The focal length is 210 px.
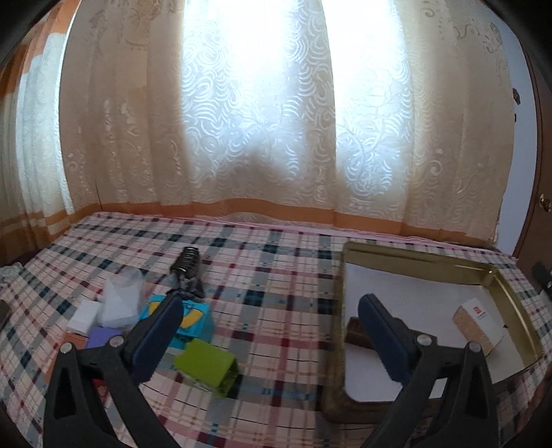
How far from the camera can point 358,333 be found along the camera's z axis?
16.7 cm

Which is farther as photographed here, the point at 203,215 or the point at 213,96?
the point at 203,215

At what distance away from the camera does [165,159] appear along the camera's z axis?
0.36 metres

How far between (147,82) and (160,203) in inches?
10.49

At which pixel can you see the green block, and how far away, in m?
(207,365), 0.126 m

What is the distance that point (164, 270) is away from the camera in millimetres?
266

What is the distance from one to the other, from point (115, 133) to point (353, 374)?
1.901 ft

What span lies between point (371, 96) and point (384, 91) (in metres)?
0.03

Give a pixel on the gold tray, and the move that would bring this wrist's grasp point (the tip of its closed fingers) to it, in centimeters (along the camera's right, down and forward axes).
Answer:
(431, 265), offset (22.8, 0.8, 10.1)

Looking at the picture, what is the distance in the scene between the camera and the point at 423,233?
360mm

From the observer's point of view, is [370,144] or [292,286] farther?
[370,144]

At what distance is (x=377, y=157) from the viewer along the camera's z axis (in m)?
0.30

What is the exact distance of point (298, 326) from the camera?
0.20m

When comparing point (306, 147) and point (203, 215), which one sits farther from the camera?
point (203, 215)

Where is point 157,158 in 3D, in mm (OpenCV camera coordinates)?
(-225, -155, 358)

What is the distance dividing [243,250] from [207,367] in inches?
8.26

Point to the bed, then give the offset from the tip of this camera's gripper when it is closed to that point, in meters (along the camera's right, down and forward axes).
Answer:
(276,276), offset (0.009, 0.018, 0.140)

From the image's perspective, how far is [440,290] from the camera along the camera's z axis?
0.22 meters

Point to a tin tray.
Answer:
(502, 293)

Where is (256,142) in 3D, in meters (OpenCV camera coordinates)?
(-0.024, -0.170, 0.359)

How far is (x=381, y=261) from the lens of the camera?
25.0 centimetres

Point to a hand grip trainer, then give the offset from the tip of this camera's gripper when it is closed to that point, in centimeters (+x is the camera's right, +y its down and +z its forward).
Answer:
(186, 265), offset (-8.7, -0.3, 7.8)
